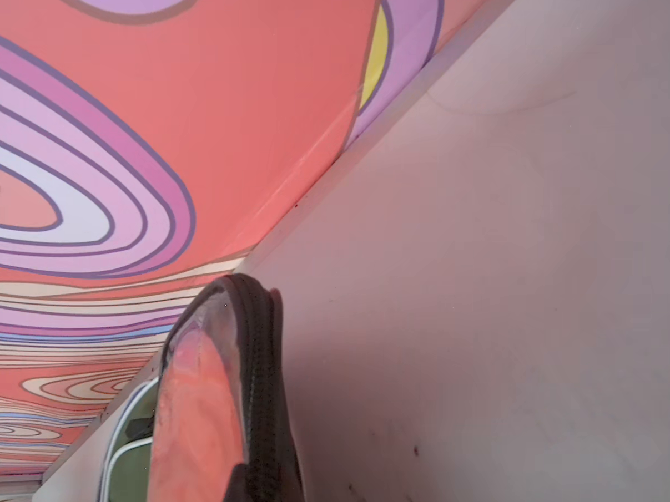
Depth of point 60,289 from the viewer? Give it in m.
0.297 metres
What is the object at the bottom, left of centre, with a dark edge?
A zippered pouch
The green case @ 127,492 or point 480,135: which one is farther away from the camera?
the green case @ 127,492
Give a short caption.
Zippered pouch beside a swirl-patterned panel
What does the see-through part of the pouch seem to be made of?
It seems to be made of clear plastic.
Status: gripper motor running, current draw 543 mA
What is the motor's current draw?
The motor's current draw is 543 mA.
